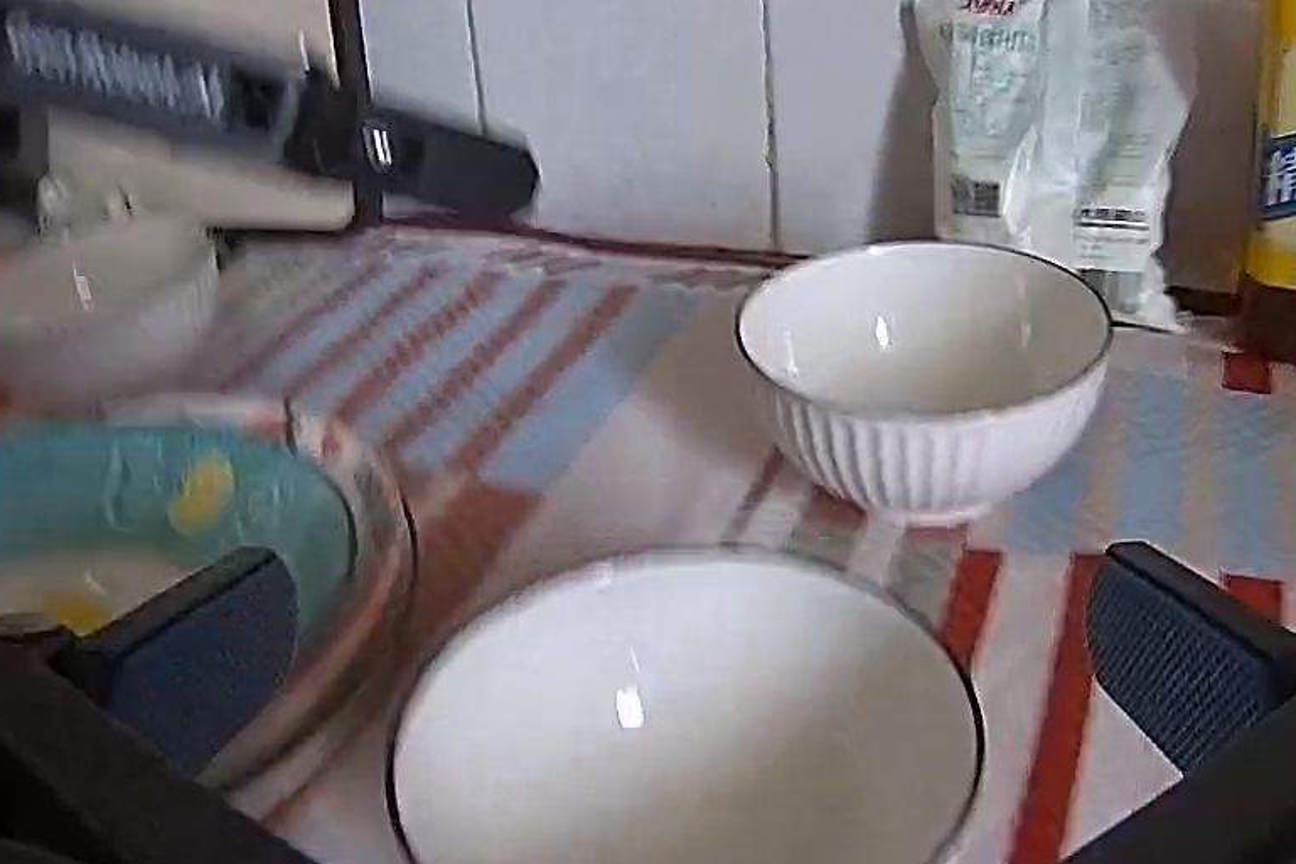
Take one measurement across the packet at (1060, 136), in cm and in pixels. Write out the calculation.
Actual size: about 10.4 cm
Endpoints: (934, 150), (1184, 124)
Apparent size = sqrt((1184 - 934)^2 + (150 - 124)^2) = 251 px
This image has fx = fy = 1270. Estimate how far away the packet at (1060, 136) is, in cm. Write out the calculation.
Distance from the camera = focal length * actual size / apparent size = 1270 * 10.4 / 251 = 52.6 cm
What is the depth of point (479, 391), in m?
0.447
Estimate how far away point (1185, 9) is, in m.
0.484
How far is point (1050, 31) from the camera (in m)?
0.495
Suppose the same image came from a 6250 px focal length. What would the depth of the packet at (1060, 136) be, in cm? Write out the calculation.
Distance from the camera = focal length * actual size / apparent size = 6250 * 10.4 / 251 = 259.0 cm
